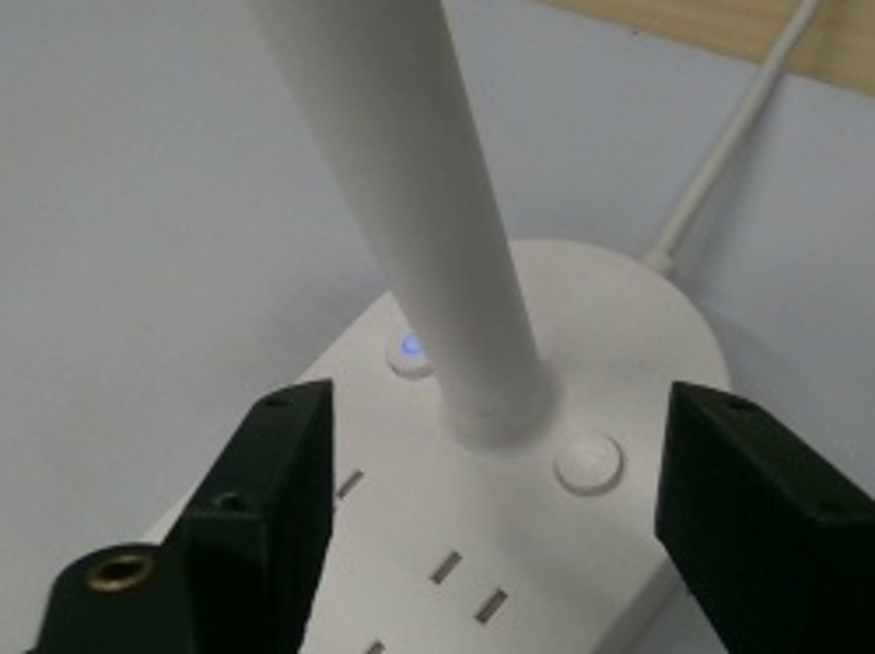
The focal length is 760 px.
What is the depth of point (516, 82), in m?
0.277
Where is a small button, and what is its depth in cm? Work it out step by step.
Position in the image: (589, 459)
Edge pixels: (554, 465), (621, 465)
Span in the image = 621 − 554 = 67 px
Actual span ≈ 1.4 cm
Distance from the camera = focal length × actual span / span in the image = 760 × 1.4 / 67 = 15.9 cm
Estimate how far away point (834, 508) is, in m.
0.072
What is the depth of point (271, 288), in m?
0.257
